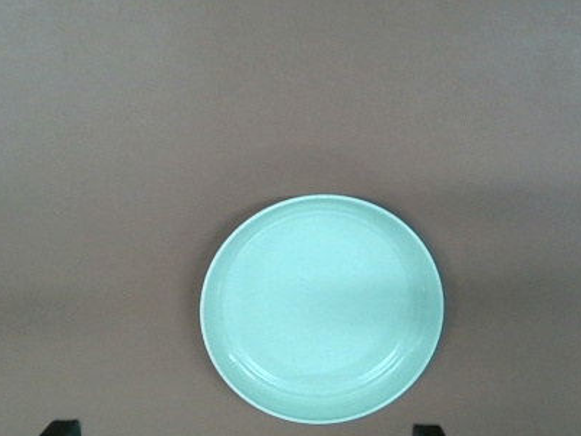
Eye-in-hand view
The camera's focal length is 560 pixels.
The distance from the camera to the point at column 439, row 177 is 45.8 cm.
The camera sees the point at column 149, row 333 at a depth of 47.9 cm.
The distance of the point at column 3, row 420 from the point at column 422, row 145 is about 43.7 cm.
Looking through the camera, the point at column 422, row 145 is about 45.2 cm away.
